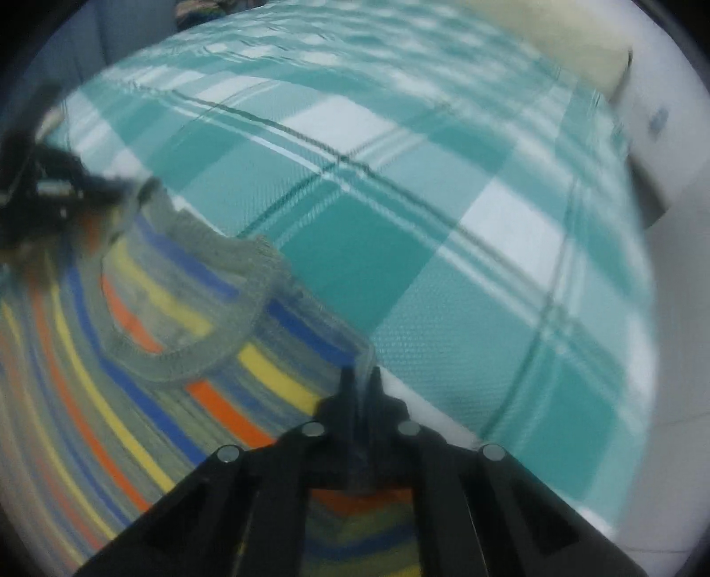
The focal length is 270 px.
Input: Find the depth of point 243,345.
Output: 12.8 centimetres
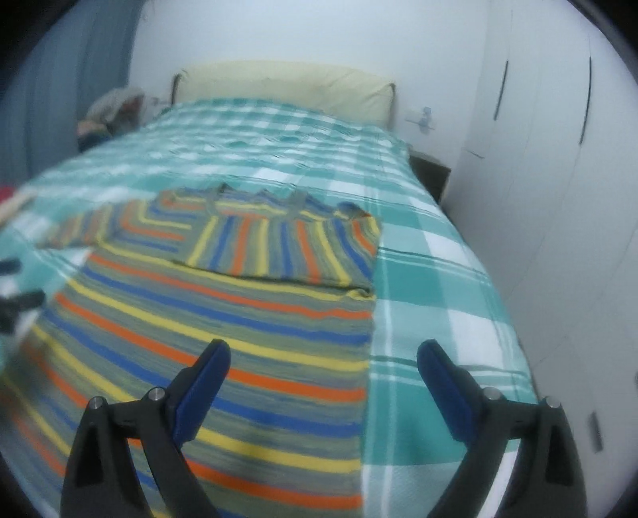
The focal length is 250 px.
Input: Find the depth of point 401,451.
Output: 14.2 centimetres
